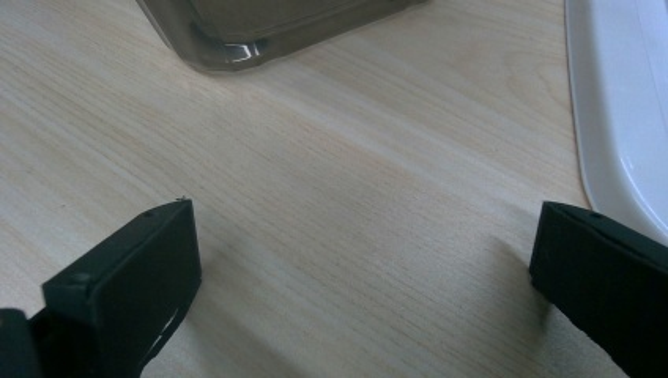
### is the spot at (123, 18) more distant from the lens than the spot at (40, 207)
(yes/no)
yes

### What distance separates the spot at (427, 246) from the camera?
3.9 inches

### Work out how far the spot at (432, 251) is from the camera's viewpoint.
3.9 inches

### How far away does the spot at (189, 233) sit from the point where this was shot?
3.0 inches

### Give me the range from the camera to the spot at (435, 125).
4.7 inches

